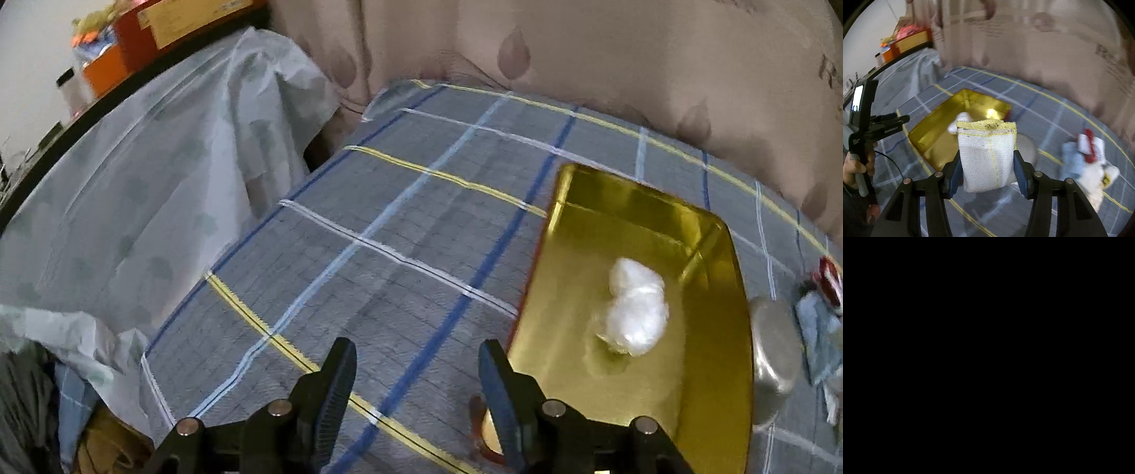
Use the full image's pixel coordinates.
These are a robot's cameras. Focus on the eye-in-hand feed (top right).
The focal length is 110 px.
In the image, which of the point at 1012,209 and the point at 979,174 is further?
the point at 1012,209

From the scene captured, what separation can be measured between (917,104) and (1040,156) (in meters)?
0.46

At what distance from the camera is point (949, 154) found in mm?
251

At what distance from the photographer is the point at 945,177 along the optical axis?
7.3cm

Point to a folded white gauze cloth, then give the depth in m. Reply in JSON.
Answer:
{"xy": [987, 156], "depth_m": 0.098}

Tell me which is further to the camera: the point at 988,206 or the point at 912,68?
the point at 912,68

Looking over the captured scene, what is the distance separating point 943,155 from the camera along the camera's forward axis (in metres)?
0.25

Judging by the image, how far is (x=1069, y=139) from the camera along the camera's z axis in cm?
25.8

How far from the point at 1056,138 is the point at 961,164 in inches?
10.68

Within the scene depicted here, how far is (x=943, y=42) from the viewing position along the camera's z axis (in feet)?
1.52

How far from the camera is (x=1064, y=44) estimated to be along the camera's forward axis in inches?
8.97

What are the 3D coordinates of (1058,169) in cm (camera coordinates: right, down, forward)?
(16.4, 10.7, 21.1)

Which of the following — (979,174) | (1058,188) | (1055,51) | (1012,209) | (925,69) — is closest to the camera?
(1058,188)

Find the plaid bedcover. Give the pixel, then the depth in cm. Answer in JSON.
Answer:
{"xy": [1044, 116], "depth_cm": 31.7}

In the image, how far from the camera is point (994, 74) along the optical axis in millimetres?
492

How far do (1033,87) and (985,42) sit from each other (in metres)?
0.31

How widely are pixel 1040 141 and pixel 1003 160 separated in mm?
202

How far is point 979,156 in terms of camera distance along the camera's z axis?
9.7 centimetres

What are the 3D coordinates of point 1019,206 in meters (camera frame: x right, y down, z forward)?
(0.062, 0.161, 0.169)
